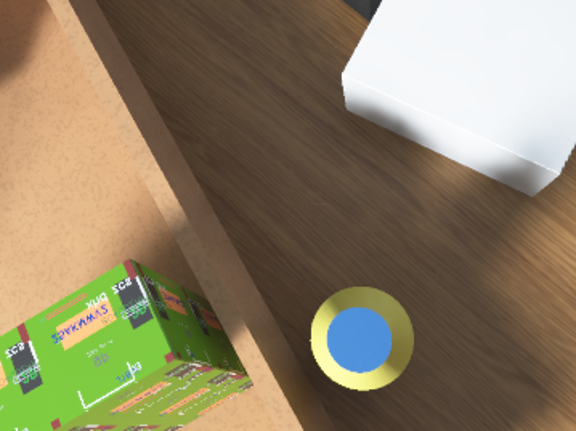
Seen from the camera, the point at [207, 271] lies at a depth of 15 inches.
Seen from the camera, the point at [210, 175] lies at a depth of 20 inches.
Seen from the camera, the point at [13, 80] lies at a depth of 21 inches.
